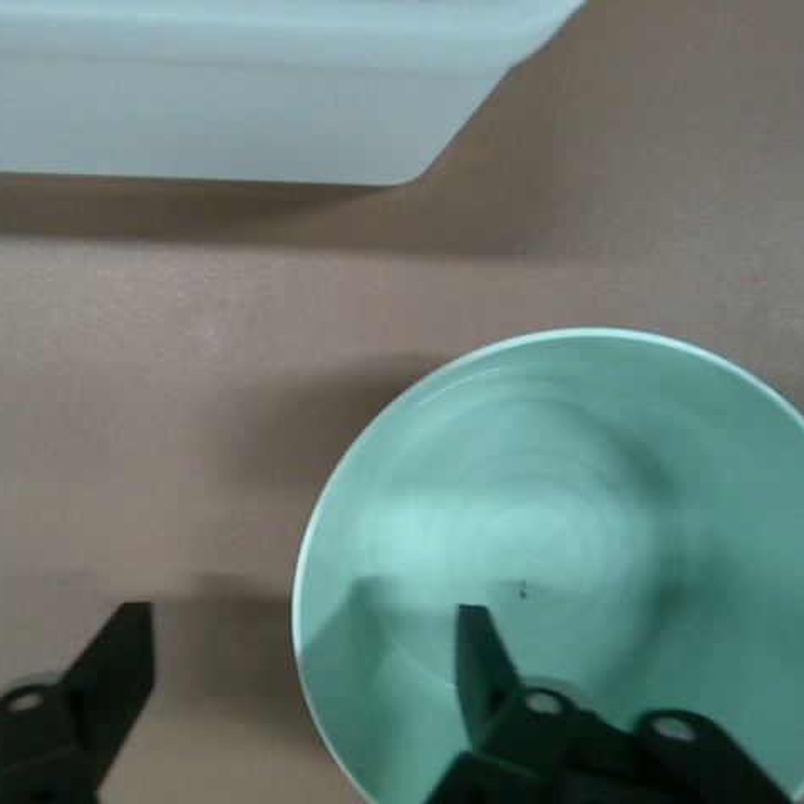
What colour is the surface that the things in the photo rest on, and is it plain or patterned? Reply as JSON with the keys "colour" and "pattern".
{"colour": "brown", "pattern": "plain"}
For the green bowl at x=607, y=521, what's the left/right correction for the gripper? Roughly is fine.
The lateral move that lines the hand up with the green bowl at x=607, y=521 is 8cm right.
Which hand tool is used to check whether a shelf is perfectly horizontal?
A spirit level
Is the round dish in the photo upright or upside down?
Upright
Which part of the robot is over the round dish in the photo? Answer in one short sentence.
One of the black gripper fingers is over the round dish.
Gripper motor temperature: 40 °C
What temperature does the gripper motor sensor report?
40 °C
